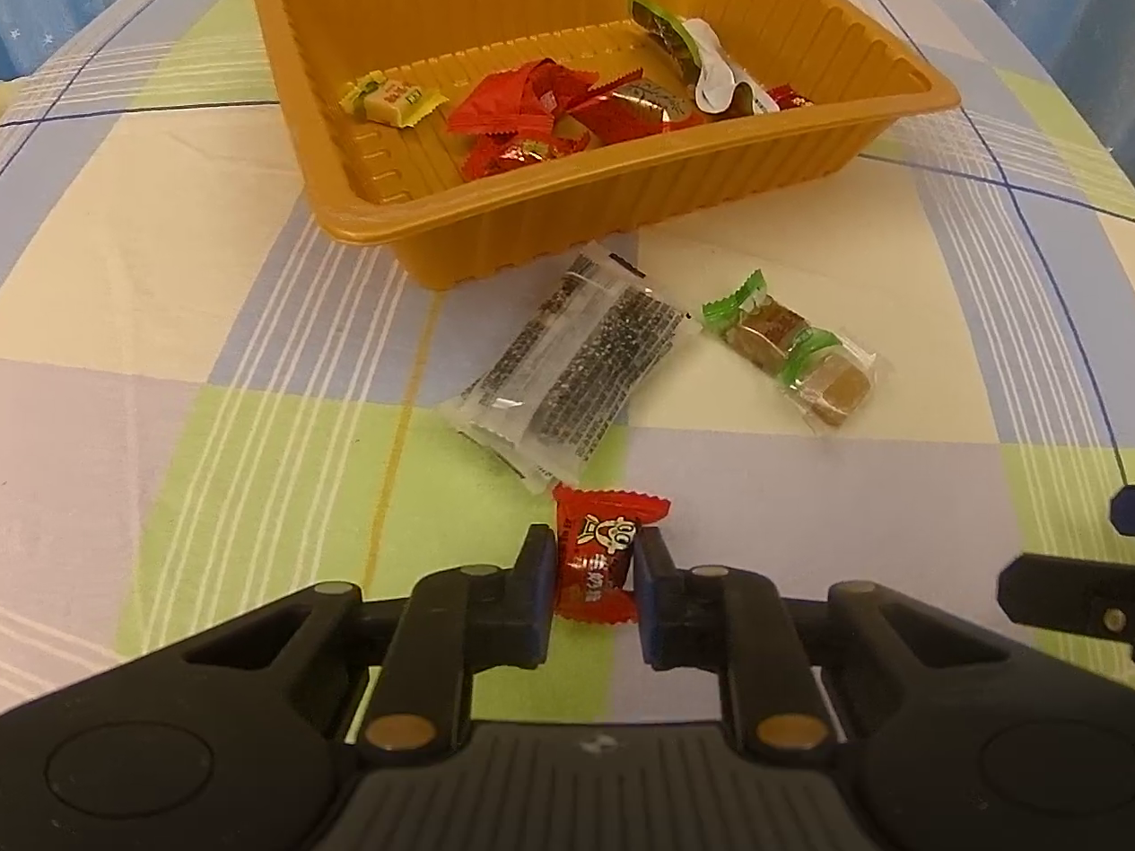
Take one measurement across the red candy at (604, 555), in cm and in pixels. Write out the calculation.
True size ≈ 3.3 cm
Edges: (597, 622), (612, 491)
Size in the image = √((612 − 597)² + (622 − 491)²) = 132 px
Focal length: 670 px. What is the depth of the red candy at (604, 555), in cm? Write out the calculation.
Distance = focal length × true size ÷ size in the image = 670 × 3.3 ÷ 132 = 16.8 cm
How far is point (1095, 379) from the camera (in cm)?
25.2
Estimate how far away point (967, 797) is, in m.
0.04
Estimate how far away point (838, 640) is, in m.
0.09
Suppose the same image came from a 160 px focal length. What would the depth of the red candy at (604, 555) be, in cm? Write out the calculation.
Distance = focal length × true size ÷ size in the image = 160 × 3.3 ÷ 132 = 4.0 cm
